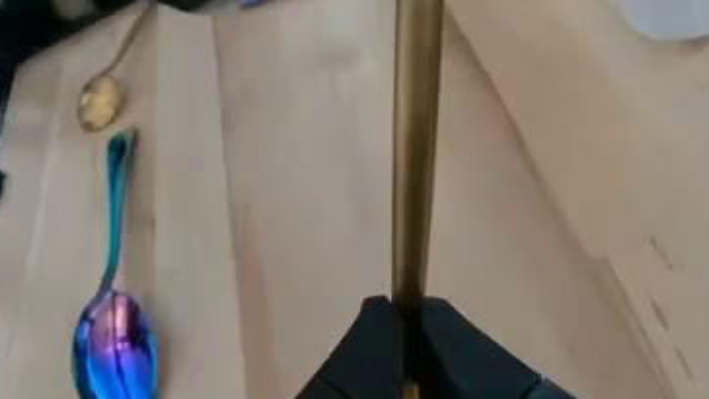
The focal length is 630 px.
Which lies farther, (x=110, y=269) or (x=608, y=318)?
(x=110, y=269)

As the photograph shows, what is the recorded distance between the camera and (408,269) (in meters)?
0.098

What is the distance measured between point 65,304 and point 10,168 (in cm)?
16.0

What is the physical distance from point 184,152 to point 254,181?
0.208ft

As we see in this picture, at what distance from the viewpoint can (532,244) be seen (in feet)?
0.744

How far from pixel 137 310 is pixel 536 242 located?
176 mm

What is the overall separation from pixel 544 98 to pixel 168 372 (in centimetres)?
19.7

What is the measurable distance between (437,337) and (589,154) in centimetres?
17.0

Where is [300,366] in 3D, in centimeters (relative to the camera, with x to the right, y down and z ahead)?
(-2.1, 6.5, 24.2)

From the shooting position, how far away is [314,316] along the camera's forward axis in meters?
0.252

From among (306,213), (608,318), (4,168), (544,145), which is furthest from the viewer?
(4,168)

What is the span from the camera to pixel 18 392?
0.306 meters

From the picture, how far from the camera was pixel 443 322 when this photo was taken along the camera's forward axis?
94 mm

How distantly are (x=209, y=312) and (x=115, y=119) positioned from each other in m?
0.189

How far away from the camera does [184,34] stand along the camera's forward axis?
1.416 ft

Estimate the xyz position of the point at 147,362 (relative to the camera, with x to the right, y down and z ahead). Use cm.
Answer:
(-8.9, 7.0, 27.0)

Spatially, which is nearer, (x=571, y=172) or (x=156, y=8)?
(x=571, y=172)

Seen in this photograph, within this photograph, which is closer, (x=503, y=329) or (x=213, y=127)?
(x=503, y=329)

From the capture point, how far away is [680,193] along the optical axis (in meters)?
0.212

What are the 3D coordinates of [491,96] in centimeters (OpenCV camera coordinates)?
(6.0, -4.5, 27.5)

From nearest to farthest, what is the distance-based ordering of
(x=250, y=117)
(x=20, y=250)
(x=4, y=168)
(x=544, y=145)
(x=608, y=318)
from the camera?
1. (x=608, y=318)
2. (x=544, y=145)
3. (x=250, y=117)
4. (x=20, y=250)
5. (x=4, y=168)

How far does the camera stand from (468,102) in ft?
0.918

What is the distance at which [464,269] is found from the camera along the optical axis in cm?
23.3
